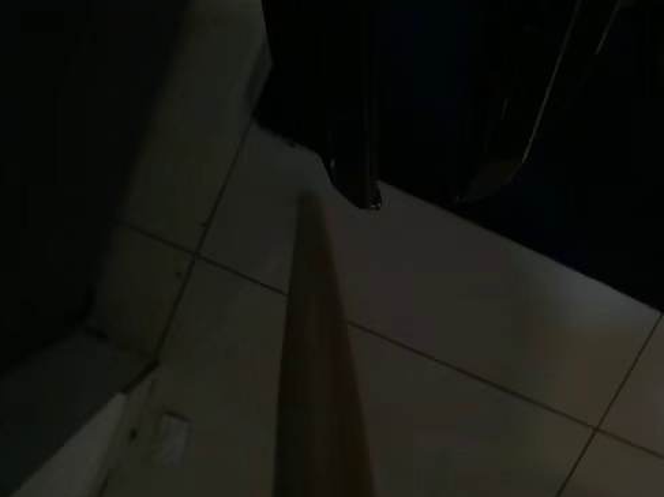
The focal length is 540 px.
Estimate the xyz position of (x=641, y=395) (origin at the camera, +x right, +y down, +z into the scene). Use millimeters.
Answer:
(385, 183, 641)

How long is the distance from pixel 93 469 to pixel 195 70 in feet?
1.44

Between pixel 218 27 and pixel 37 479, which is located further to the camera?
pixel 218 27

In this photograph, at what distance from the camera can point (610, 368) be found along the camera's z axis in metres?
0.64

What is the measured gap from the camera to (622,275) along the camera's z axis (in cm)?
60.6

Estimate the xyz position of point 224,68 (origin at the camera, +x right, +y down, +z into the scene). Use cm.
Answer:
(-11.3, -19.0, 58.4)

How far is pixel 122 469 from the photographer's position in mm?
687

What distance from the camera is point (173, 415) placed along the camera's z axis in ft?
2.22

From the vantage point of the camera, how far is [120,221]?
0.62 m

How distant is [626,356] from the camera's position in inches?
24.80

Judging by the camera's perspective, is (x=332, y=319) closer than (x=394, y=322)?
Yes

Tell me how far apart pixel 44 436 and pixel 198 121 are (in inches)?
13.35

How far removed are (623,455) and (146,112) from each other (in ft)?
2.29

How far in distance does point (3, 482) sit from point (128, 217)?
11.84 inches

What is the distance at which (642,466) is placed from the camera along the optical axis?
0.66 metres

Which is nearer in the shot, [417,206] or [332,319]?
[332,319]

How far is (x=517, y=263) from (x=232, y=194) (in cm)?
33.4

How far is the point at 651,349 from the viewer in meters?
0.63

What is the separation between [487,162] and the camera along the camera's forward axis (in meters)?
0.09

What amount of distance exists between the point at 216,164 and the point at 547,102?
559 millimetres

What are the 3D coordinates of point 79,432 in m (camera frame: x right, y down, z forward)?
(-0.230, 0.168, 0.505)
